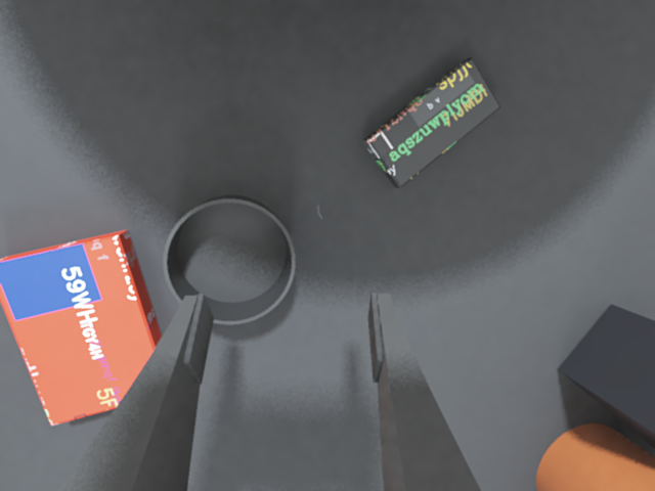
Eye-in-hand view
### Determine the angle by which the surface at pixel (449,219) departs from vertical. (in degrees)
90°.

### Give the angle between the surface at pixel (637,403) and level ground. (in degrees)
90°.

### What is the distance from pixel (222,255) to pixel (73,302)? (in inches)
2.1 inches.

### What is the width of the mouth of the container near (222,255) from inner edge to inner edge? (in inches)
1.6 inches.

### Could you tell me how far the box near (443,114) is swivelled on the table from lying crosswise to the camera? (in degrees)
38°.

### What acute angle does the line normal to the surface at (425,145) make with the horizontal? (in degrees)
90°.

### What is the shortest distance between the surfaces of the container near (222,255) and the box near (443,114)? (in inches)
1.7 inches.

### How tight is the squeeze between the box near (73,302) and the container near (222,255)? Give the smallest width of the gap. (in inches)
0.5 inches.

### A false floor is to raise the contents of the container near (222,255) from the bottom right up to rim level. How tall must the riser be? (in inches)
0.8 inches.

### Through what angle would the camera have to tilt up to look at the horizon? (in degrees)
75°.

